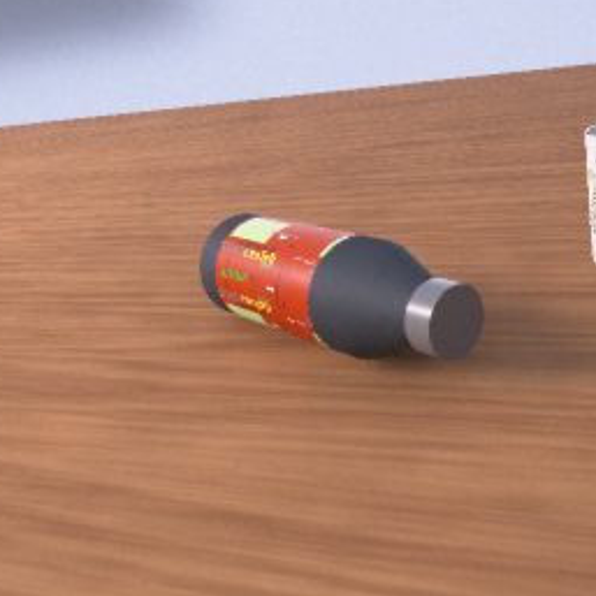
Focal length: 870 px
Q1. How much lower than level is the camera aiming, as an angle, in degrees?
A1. 20

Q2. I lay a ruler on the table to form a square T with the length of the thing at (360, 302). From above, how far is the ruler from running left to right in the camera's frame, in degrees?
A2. 33

